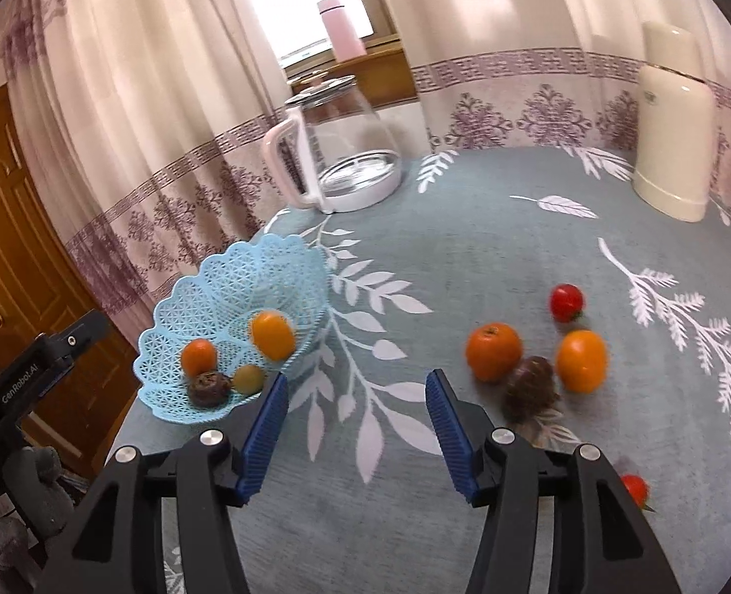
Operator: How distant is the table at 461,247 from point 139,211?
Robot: ~1.196 metres.
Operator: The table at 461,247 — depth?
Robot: ~0.302 metres.
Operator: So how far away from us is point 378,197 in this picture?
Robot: ~0.439 metres.
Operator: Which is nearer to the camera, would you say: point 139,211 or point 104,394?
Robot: Point 139,211.
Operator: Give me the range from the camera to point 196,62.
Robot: ~0.465 metres.
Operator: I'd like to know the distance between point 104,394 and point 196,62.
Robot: ~1.775 metres.
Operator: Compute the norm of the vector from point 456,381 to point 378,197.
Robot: ~0.316 metres.
